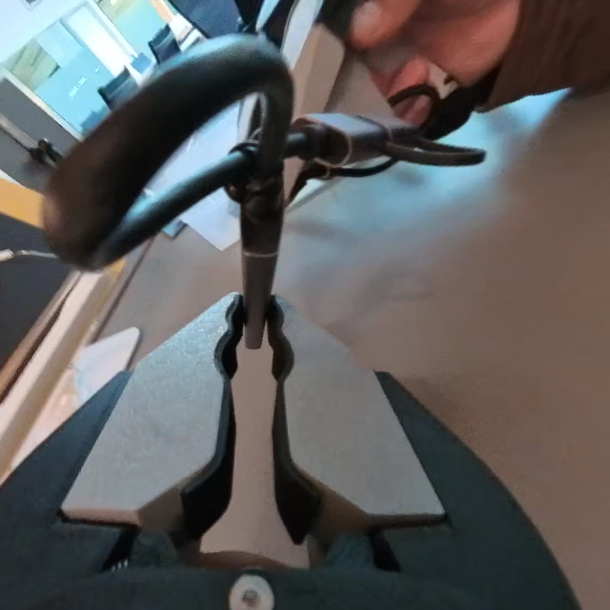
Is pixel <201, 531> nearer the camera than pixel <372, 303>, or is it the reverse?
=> pixel <201, 531>
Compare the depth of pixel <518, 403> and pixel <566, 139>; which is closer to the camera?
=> pixel <518, 403>
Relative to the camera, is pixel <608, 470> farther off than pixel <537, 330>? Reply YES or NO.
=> NO
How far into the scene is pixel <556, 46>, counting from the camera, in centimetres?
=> 21.2 centimeters
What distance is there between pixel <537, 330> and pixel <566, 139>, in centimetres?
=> 12.7 centimeters
